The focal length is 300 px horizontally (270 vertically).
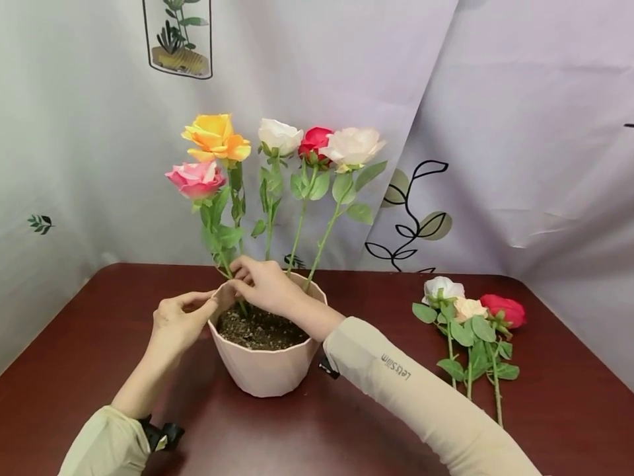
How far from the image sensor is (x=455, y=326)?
0.57 meters

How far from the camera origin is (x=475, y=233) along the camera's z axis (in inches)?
26.64

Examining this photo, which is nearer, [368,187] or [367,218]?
[367,218]

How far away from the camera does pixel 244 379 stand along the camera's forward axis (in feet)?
1.33

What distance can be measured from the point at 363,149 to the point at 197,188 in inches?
8.80

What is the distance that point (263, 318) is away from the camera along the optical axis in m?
0.47

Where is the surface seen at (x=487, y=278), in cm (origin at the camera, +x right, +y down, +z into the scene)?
(41.0, 10.9, 78.3)

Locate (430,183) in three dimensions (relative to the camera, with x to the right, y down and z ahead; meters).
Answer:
(0.228, -0.121, 0.642)

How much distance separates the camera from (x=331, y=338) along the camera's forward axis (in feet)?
1.12

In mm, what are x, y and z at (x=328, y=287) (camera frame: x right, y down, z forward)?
(26, 129, 720)

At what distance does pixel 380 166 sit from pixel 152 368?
1.295ft

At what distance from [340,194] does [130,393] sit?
0.37 meters

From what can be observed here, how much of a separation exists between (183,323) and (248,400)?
0.19 m

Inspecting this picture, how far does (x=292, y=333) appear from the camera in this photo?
44.7 centimetres

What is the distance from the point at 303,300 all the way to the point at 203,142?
0.26 metres

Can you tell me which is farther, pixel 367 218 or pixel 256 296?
pixel 367 218

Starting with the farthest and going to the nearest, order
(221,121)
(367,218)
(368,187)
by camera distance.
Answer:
(368,187) → (367,218) → (221,121)

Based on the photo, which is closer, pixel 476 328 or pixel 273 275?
pixel 273 275

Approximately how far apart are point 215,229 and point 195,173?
3.55 inches

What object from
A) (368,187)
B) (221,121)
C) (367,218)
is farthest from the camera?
(368,187)

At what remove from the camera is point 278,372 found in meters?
0.39

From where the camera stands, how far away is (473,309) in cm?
60.5

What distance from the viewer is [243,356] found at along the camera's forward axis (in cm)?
36.1
